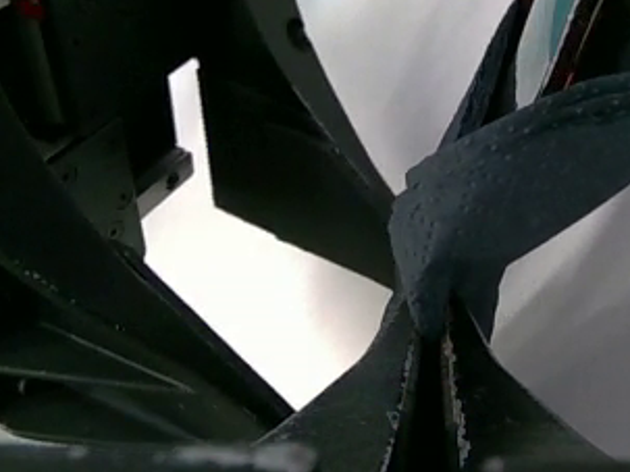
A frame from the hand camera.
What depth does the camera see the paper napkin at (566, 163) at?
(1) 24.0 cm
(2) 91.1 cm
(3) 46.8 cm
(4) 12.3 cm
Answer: 4
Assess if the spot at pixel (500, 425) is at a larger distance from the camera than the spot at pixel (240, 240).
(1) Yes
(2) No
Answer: 2
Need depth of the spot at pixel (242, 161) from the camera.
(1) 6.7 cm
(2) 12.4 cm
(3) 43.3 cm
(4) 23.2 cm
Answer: 4
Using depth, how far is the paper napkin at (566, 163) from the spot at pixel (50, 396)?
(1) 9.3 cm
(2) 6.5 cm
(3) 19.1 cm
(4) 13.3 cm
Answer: 4
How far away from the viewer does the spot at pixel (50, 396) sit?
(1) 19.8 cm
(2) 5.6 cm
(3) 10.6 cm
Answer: 1
